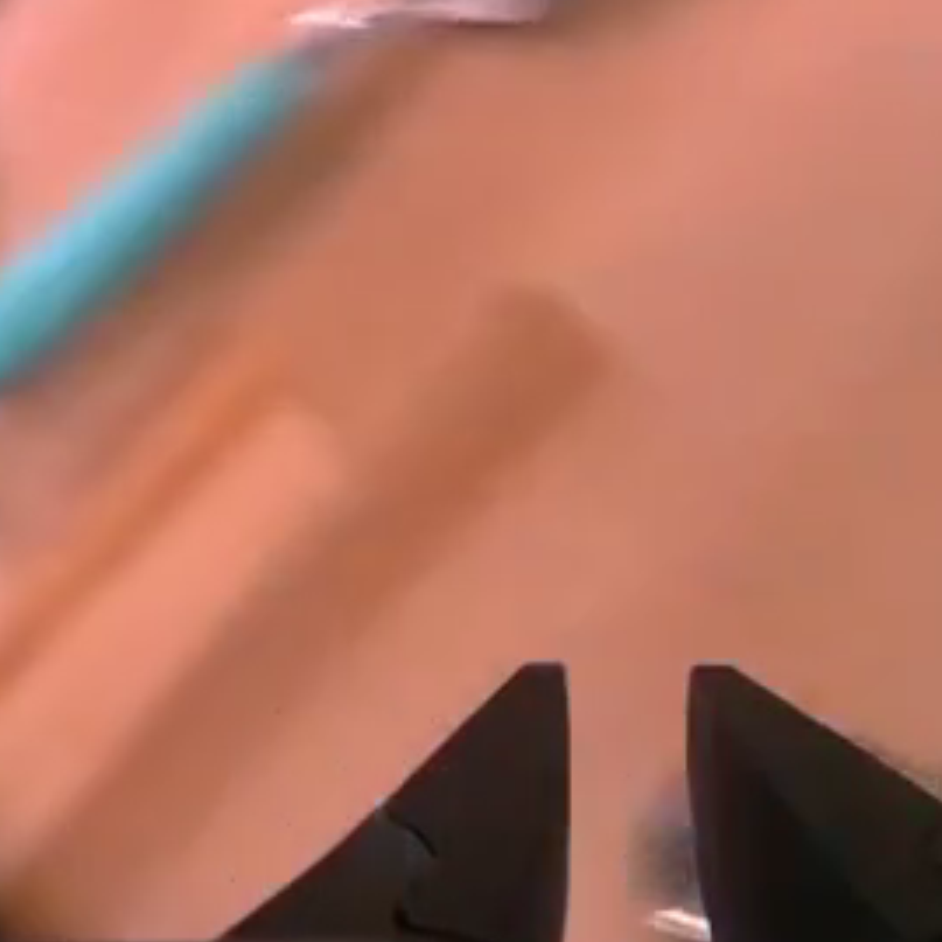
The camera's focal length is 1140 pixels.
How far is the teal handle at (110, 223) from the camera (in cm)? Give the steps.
True size ≈ 1.7 cm
Edges: (91, 198), (142, 265)
Apparent size = √((142 - 91)² + (265 - 198)²) = 84 px
Distance = focal length × true size / apparent size = 1140 × 1.7 / 84 = 23.1 cm
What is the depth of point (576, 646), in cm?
22.4
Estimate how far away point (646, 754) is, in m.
0.22
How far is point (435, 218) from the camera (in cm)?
22.4
